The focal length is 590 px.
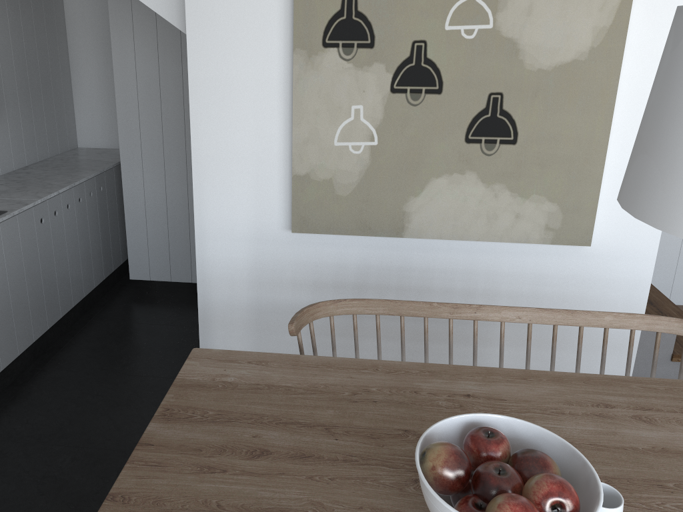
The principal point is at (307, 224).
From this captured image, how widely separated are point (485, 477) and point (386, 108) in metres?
1.70

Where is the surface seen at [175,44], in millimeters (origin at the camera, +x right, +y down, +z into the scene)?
(-837, -1134, 3708)

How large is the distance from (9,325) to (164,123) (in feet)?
5.11

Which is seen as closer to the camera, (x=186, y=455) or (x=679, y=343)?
(x=186, y=455)

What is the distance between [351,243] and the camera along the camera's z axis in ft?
8.87

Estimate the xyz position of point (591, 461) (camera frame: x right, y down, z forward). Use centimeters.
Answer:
(63, 52, 130)

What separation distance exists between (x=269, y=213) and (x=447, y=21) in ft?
3.65

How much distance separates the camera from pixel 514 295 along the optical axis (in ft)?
8.85

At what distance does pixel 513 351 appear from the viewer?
278 cm

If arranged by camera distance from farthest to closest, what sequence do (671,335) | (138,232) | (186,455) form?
(138,232) → (671,335) → (186,455)

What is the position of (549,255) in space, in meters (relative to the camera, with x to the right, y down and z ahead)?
(1.08, 0.14, 2.63)

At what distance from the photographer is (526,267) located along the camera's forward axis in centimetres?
265

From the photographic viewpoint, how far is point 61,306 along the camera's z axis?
11.8 feet

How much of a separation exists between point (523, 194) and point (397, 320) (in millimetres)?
817

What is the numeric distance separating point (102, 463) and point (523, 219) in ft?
6.89

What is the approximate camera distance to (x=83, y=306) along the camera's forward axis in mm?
3907

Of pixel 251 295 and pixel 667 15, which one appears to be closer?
pixel 667 15

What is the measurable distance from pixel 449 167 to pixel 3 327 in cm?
236

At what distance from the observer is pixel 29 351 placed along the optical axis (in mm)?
3295

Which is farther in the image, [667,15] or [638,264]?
[638,264]

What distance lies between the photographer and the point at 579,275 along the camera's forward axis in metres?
2.64

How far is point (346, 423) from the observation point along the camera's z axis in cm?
142

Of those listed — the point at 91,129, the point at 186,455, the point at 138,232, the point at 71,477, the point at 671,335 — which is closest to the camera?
the point at 186,455
